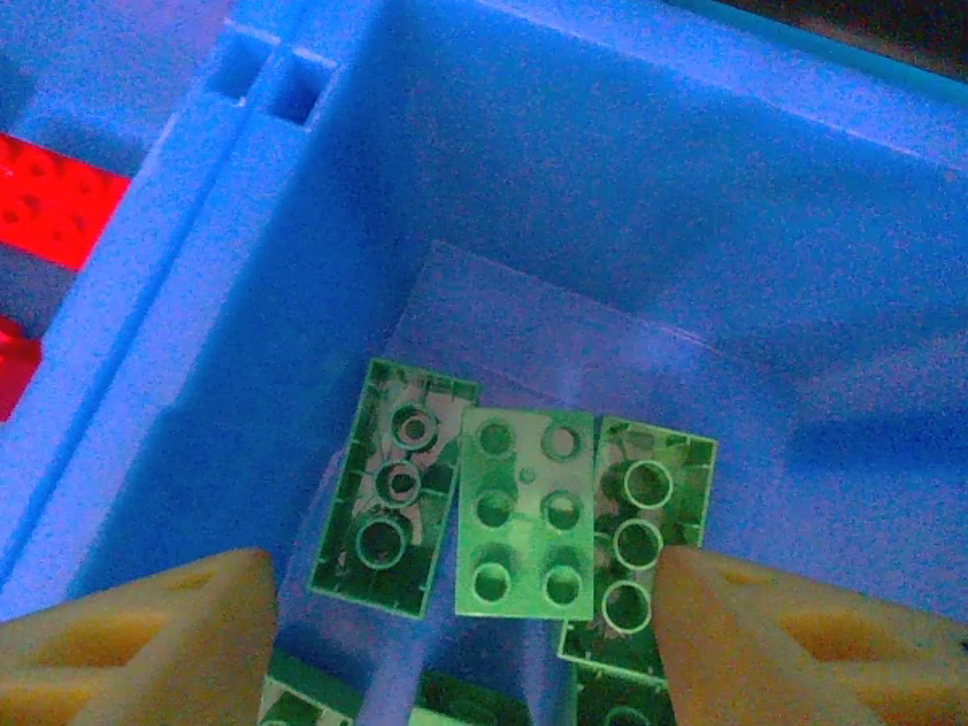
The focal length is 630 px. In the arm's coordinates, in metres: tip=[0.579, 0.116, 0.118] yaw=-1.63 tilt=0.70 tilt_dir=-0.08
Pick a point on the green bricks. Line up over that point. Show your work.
Green bricks: pixel (525, 509)
Spot straight below the gripper: (460, 553)
Error right in the picture ≈ 0.015 m
Error up in the picture ≈ 0.010 m
Picture right, in the arm's axes = (cos(yaw), sin(yaw)) = (cos(-1.63), sin(-1.63)) = (-0.059, -0.998)
Picture up, in the arm's axes = (-sin(yaw), cos(yaw)) = (0.998, -0.059)
Move = error right × picture right + error up × picture up = 0.015 × (-0.059, -0.998) + 0.010 × (0.998, -0.059) = (0.009, -0.016) m
Target = tip + move = (0.579, 0.116) + (0.009, -0.016) = (0.588, 0.100) m
Distance to move = √(0.009² + (-0.016)²) = 0.018 m
Lined up before the move (within 0.02 m)? 0.018 < 0.02, so yes
